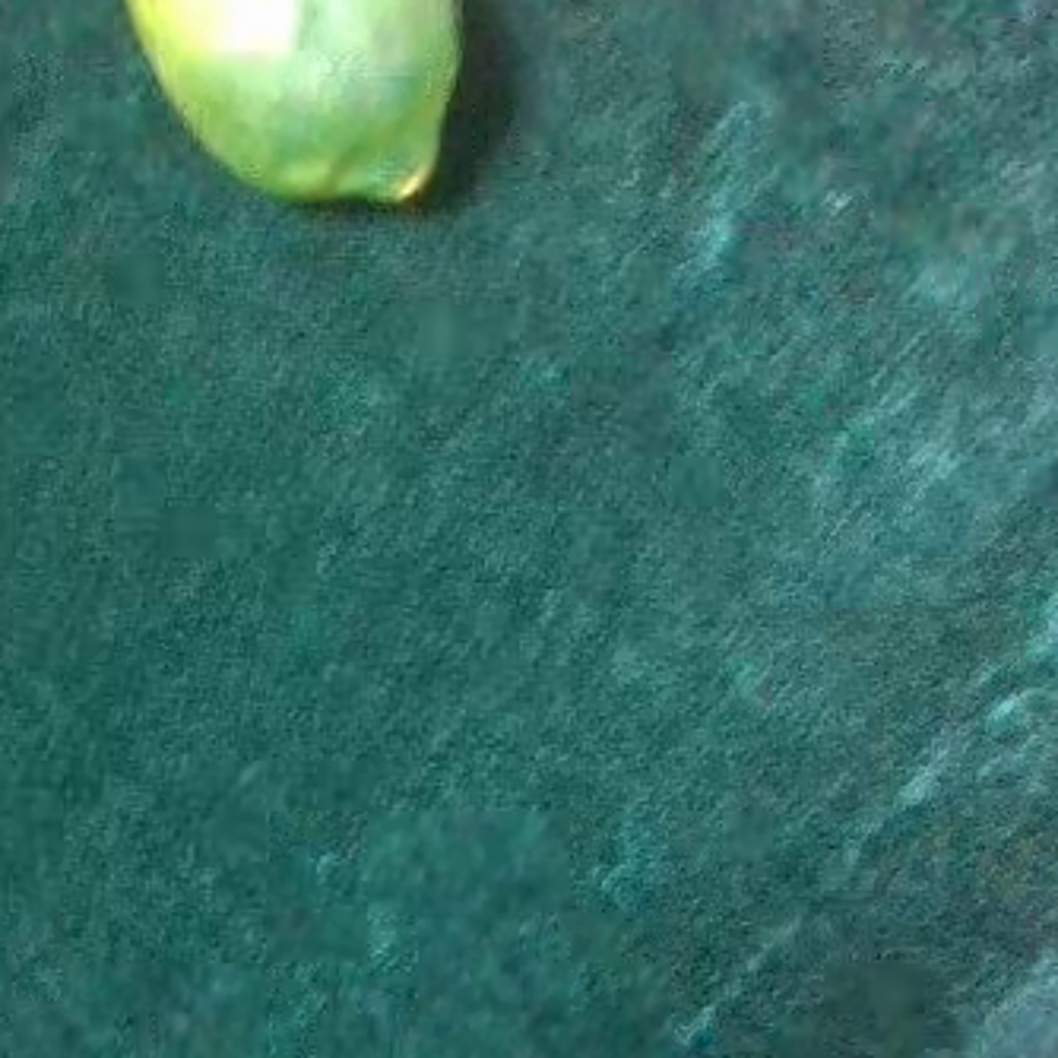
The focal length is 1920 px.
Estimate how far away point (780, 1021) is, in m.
0.404
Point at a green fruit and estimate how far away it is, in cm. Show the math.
Location: (302, 80)
Edges: (169, 102), (448, 102)
Size in the image = 448 - 169 = 279 px
Actual size ≈ 6.0 cm
Distance = focal length × actual size / size in the image = 1920 × 6.0 / 279 = 41.3 cm
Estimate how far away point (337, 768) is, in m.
0.414
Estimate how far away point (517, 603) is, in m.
0.420
